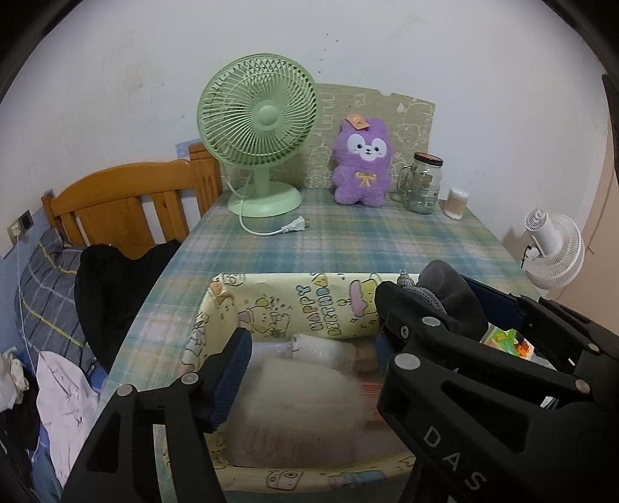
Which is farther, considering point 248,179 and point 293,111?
point 248,179

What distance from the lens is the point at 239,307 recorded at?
0.678 feet

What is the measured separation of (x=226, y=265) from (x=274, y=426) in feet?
0.836

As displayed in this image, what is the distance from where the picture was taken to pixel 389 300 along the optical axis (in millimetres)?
113

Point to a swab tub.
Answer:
[457, 197]

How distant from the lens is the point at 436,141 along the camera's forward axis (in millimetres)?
516

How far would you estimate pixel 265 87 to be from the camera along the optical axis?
296 mm

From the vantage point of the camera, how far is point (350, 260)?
37.4 cm

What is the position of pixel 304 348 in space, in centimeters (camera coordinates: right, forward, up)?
(-0.7, 20.1, -6.8)

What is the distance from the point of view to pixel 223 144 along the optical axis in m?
0.337

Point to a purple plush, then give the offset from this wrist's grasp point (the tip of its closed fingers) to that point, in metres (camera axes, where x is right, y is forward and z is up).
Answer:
(362, 155), offset (0.112, 0.345, 0.289)

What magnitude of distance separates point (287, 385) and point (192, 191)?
61.6 centimetres

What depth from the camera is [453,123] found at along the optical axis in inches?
18.63

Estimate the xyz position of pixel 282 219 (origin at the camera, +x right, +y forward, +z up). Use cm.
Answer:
(-5.8, 47.3, 10.4)

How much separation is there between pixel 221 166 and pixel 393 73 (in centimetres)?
51.6

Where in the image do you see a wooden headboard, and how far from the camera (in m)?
(128, 197), 0.573 m

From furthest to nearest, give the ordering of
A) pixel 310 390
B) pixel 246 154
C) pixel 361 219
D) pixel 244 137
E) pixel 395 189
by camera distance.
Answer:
pixel 395 189, pixel 361 219, pixel 246 154, pixel 244 137, pixel 310 390

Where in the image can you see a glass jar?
[424,182]

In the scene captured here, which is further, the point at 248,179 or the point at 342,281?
the point at 248,179

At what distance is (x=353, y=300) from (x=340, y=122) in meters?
0.494

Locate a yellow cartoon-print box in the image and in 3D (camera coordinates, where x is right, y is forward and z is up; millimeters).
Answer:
(271,306), at (-36, 206, -31)

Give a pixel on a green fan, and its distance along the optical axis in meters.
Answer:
[259,128], 0.329 meters

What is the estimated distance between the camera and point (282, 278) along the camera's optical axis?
19.1 centimetres
